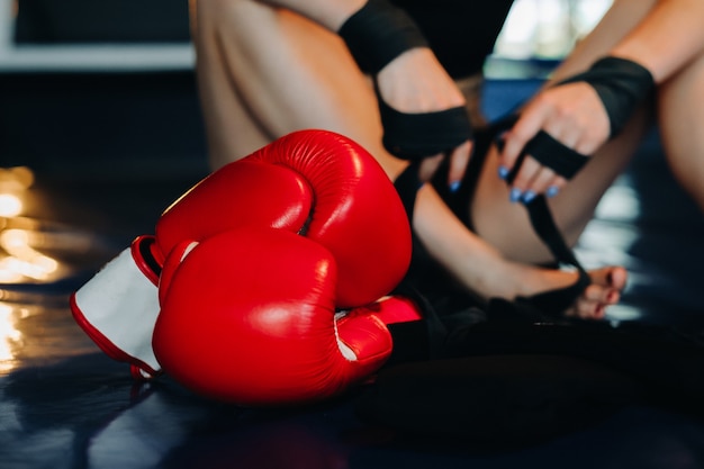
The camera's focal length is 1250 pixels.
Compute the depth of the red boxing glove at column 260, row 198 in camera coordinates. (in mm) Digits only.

1044

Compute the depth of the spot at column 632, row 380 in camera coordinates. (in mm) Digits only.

1028

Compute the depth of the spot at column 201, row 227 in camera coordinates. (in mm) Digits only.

1050

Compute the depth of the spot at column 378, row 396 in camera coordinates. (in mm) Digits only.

996

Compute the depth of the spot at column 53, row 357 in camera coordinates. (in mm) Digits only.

1171

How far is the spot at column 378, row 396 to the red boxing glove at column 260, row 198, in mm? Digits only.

193

